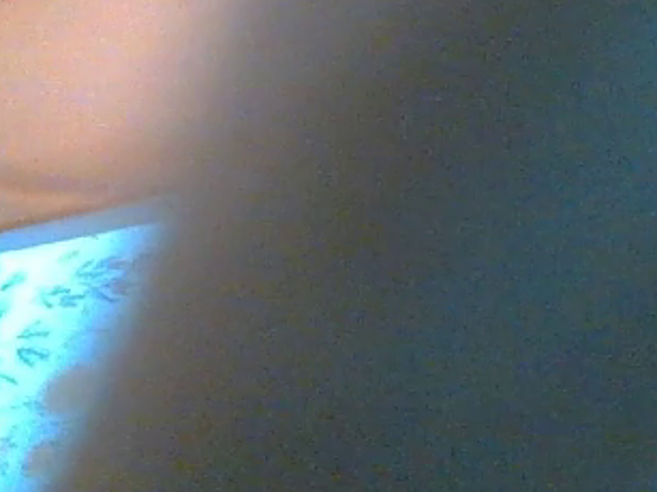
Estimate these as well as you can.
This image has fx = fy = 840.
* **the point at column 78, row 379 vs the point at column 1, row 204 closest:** The point at column 78, row 379.
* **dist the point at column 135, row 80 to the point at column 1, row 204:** 14.8 cm.
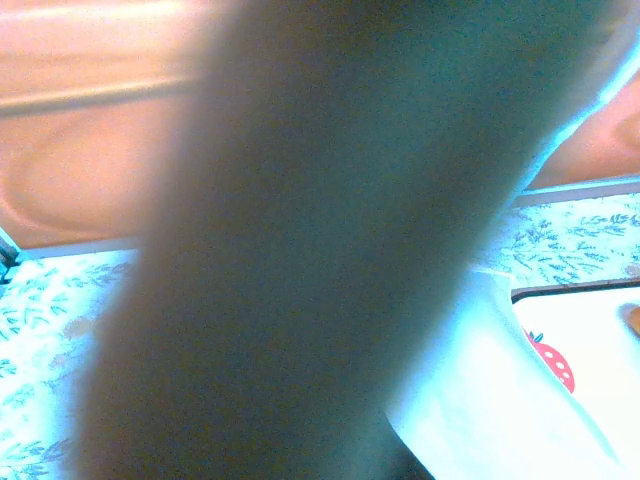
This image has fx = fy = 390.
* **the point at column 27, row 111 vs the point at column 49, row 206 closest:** The point at column 27, row 111.
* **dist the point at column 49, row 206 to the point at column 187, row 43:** 28.9 cm.
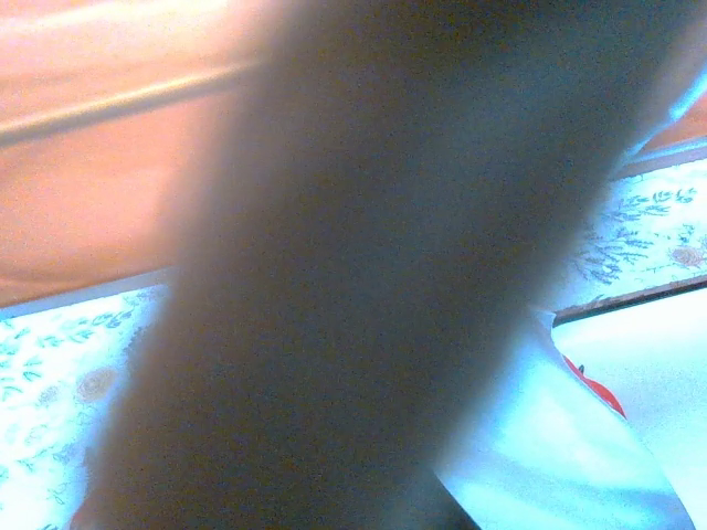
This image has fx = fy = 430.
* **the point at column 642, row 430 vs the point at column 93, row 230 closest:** The point at column 642, row 430.
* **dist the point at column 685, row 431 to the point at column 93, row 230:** 56.7 cm.
